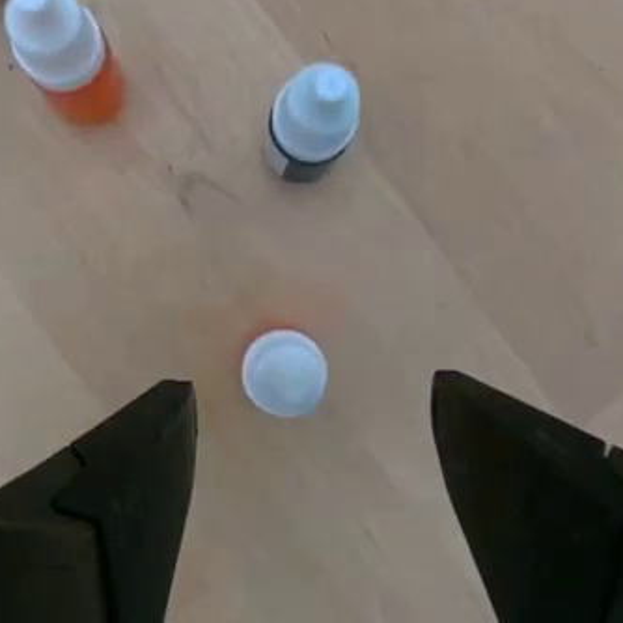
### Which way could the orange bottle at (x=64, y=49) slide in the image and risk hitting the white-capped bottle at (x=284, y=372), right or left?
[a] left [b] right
[b] right

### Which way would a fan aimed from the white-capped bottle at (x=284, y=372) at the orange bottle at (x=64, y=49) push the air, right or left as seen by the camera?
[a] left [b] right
[a] left

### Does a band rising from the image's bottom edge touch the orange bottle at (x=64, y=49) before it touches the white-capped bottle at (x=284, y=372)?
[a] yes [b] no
[b] no

